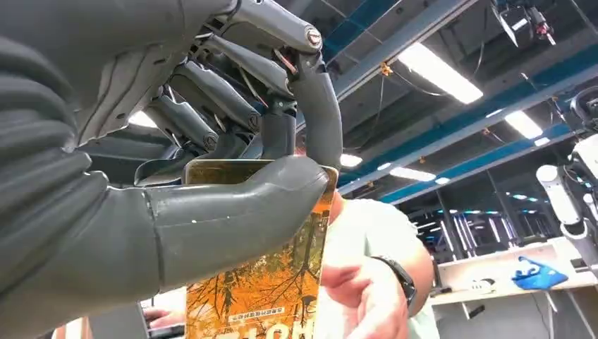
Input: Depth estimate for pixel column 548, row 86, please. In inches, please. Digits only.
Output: 112.5
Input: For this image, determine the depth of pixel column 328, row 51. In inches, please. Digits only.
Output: 90.0
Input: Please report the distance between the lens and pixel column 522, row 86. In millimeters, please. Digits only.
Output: 3007
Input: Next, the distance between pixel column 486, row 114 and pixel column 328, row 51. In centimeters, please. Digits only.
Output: 198.6
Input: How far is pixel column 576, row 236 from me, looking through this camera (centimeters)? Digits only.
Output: 130.9
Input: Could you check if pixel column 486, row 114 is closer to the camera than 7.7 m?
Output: yes
